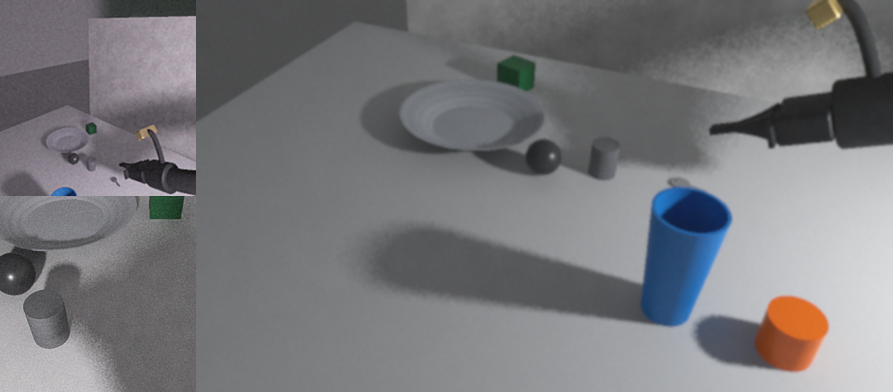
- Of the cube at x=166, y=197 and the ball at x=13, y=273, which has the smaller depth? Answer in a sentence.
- It looks like the ball is nearer.
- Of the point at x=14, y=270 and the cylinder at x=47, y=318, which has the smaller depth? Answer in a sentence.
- It looks like the cylinder at x=47, y=318 is nearer.
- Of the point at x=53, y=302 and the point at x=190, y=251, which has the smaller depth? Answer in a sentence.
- It looks like the point at x=53, y=302 is nearer.
